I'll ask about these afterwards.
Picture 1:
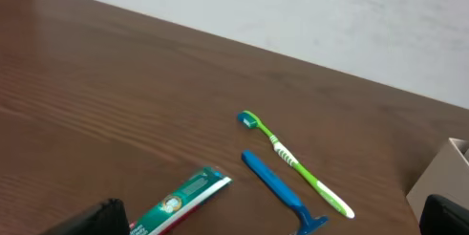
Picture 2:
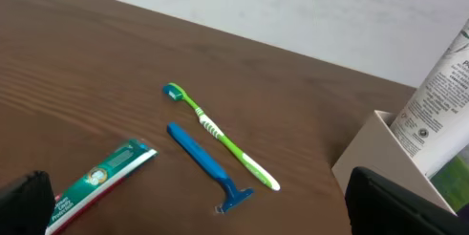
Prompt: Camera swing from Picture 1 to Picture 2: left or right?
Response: Right

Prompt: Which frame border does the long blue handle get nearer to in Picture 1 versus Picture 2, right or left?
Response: Right

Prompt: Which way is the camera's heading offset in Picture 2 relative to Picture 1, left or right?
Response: Right

